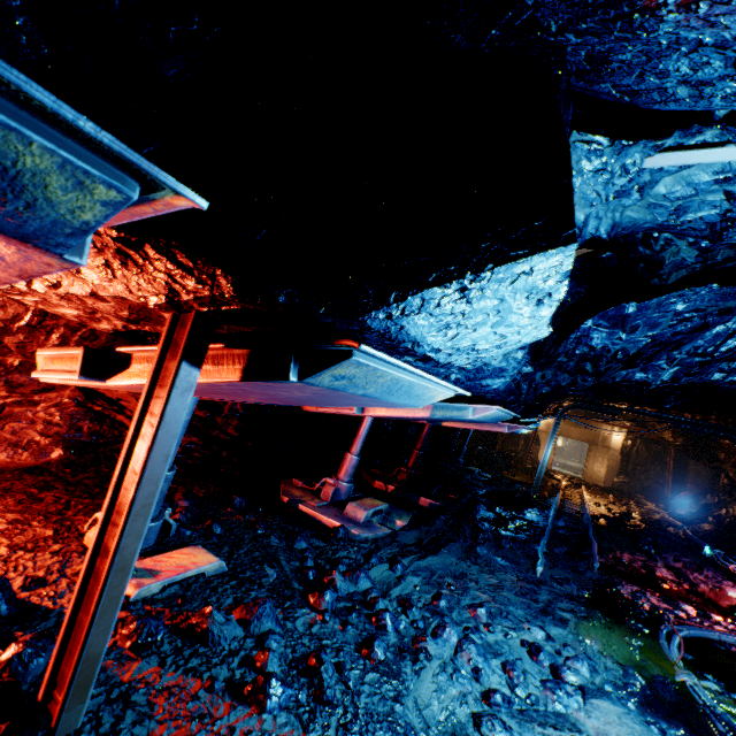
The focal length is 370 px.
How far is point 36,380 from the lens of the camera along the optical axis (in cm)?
421

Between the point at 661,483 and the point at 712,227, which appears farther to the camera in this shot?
the point at 661,483

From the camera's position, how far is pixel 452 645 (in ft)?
10.9

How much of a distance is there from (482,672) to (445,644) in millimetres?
359

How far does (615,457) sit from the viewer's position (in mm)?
21781

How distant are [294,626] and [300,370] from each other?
2.36 m

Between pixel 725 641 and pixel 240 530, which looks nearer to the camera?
pixel 240 530

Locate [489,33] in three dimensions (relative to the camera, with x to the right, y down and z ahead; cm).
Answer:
(39, -107, 118)

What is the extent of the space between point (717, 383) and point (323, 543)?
19.2 ft

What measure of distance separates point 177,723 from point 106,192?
8.13ft

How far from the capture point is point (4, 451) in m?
4.10

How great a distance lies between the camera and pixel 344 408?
17.4 ft

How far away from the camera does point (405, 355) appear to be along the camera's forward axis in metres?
2.13

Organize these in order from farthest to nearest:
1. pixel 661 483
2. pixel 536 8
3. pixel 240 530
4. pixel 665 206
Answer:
pixel 661 483 → pixel 240 530 → pixel 665 206 → pixel 536 8

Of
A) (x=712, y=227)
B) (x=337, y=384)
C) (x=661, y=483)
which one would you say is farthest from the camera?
(x=661, y=483)

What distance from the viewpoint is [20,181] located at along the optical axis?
2.46 feet

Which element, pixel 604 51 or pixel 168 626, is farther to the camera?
pixel 168 626

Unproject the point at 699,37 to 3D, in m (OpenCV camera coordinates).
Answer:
(0.92, -0.92, 1.02)

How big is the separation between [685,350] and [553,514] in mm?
5897

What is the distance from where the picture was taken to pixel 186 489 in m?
4.78

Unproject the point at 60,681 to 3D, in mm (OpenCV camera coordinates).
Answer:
(-1437, 1464, 1719)

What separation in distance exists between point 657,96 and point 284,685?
11.1 ft

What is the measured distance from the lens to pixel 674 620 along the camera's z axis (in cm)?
502
